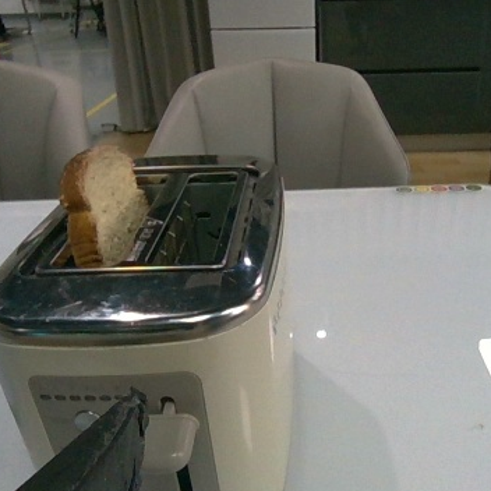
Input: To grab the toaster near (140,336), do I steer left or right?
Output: left
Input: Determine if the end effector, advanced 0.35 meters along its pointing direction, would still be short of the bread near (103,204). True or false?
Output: false
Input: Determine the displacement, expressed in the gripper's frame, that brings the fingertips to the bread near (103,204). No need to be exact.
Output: left by 14 centimeters / down by 7 centimeters / forward by 24 centimeters
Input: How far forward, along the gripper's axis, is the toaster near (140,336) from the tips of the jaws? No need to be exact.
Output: ~13 centimeters
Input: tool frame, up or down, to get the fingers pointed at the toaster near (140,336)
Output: down
